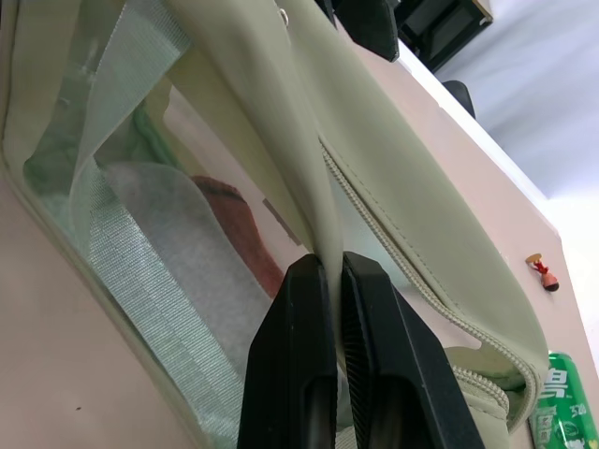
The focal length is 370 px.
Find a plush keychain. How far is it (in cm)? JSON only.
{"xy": [549, 282], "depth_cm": 57.6}
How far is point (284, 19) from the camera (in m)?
0.11
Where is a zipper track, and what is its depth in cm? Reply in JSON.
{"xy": [466, 376], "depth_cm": 10.9}
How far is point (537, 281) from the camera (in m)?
0.58
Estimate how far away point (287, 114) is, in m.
0.08
